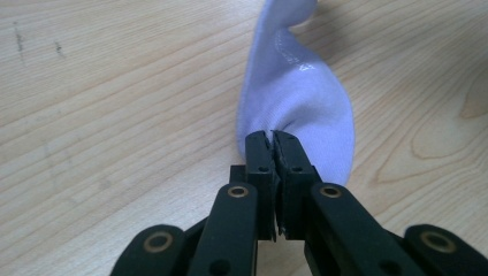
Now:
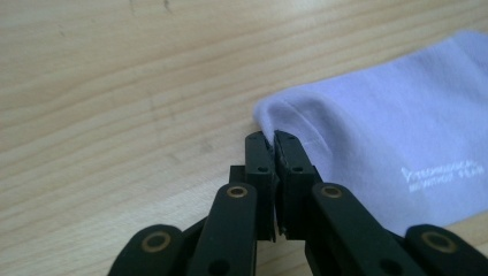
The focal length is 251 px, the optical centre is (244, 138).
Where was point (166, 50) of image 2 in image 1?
[60, 94]
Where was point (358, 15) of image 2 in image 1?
[244, 33]
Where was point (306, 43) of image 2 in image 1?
[198, 66]
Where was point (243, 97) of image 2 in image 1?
[139, 127]
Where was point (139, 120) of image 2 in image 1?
[34, 169]
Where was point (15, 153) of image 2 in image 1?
out of view
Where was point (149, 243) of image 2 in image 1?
on the gripper
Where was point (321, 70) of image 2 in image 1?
[213, 89]
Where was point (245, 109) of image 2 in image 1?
[142, 139]
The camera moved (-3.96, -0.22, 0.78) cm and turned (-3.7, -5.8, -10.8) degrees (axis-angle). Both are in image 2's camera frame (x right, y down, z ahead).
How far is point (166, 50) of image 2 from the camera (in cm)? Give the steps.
Same point in image 1: (60, 94)
Lens distortion: small
With the camera's turn undone = (60, 94) rotated by (3.7, 5.8, 10.8) degrees = (106, 50)
Disparity in x = 106 - 166 = -60 px
Pixels from centre = 106 - 244 = -138 px
Depth = (focal length · move right - pixels from centre · move ahead) / disparity = (251 · (-3.96) - (-138) · 0.78) / (-60) = (-993.96 - (-107.64)) / (-60) = -886.32 / (-60) = 14.8 cm
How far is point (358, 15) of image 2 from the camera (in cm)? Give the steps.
Same point in image 1: (244, 33)
Lens distortion: small
With the camera's turn undone = (244, 33) rotated by (3.7, 5.8, 10.8) degrees = (292, 17)
Disparity in x = 292 - 358 = -66 px
Pixels from centre = 292 - 244 = 48 px
Depth = (focal length · move right - pixels from centre · move ahead) / disparity = (251 · (-3.96) - 48 · 0.78) / (-66) = (-993.96 - 37.44) / (-66) = -1031.4 / (-66) = 15.6 cm
